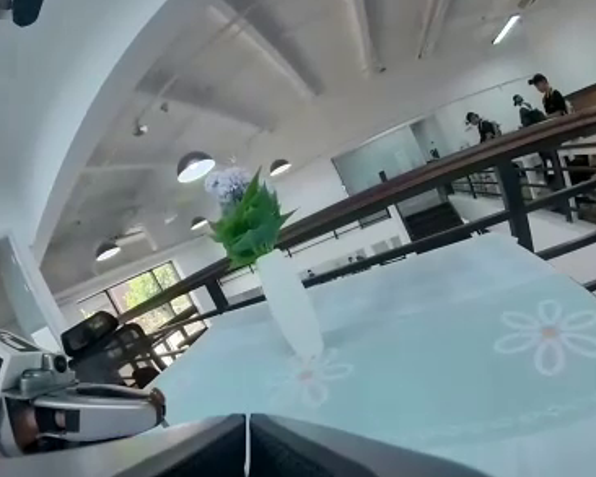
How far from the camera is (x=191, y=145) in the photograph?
4.22m

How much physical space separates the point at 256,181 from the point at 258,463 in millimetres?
362

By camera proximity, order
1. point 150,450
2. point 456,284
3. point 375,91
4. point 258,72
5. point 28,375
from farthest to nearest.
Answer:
1. point 375,91
2. point 258,72
3. point 456,284
4. point 28,375
5. point 150,450

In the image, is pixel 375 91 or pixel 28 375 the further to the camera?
pixel 375 91

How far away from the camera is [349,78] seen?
523.5cm

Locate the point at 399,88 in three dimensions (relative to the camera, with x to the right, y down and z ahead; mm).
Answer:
(2289, -3302, 5169)

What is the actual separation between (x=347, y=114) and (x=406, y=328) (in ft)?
19.58

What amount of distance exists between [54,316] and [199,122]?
3.60 metres

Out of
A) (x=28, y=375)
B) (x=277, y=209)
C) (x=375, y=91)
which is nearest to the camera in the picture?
(x=28, y=375)

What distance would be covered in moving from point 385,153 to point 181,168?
479.3 cm

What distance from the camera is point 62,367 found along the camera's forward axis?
0.495 ft

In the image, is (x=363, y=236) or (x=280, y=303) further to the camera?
(x=363, y=236)

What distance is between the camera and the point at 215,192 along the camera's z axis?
432 mm

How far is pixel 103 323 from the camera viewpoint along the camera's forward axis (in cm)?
106.3

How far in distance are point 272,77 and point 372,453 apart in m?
4.88

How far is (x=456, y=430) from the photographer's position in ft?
0.62

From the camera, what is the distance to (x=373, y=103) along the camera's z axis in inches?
211.51

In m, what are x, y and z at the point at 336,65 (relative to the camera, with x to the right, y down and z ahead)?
(0.855, -3.427, 4.645)

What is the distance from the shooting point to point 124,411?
0.13 metres

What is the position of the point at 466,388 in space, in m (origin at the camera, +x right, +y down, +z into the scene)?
(0.207, 0.162, 0.236)

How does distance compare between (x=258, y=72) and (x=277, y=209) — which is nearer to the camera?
(x=277, y=209)

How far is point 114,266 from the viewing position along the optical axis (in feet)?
13.79

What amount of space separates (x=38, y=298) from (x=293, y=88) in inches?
205.30
